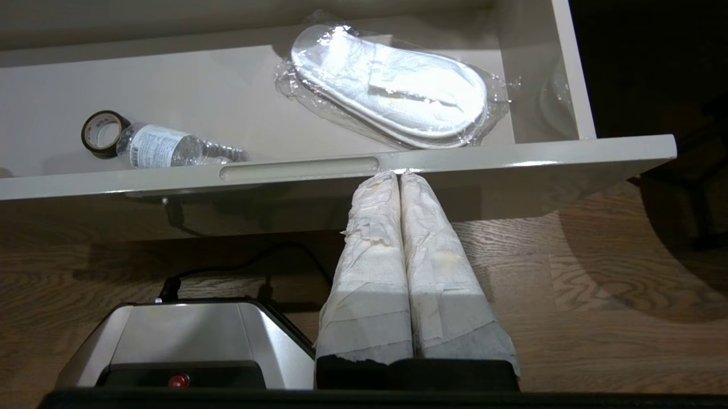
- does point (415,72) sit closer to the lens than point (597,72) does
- Yep
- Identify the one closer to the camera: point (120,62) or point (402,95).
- Point (402,95)
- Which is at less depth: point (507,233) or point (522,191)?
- Point (522,191)
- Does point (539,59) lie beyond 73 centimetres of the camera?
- Nope
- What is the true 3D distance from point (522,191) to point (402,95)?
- 20.2 centimetres
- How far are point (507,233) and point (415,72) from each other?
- 51.0 centimetres
